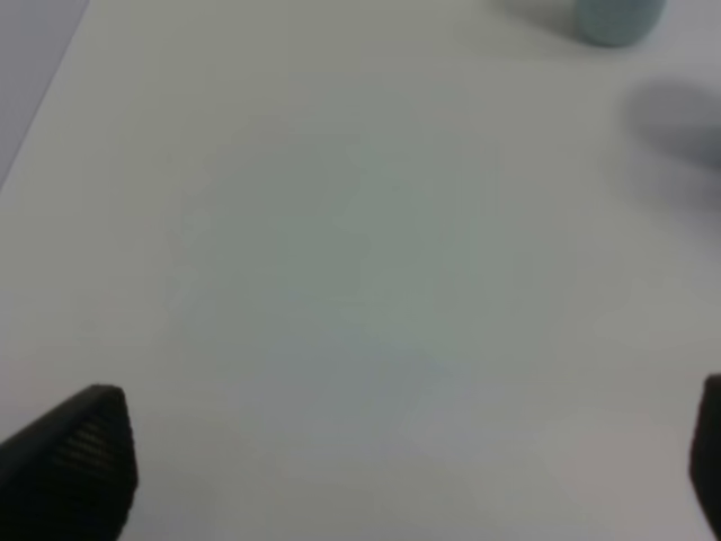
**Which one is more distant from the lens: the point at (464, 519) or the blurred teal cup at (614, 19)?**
The blurred teal cup at (614, 19).

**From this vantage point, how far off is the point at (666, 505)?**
0.31 meters.

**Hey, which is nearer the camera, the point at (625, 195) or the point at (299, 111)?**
The point at (625, 195).

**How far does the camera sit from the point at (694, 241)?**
0.40 meters.

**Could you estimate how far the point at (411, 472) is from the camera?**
0.32 meters.

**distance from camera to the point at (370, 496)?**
0.32 meters.

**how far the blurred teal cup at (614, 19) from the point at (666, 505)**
0.33 meters.

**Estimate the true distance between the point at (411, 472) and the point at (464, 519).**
0.03 meters.

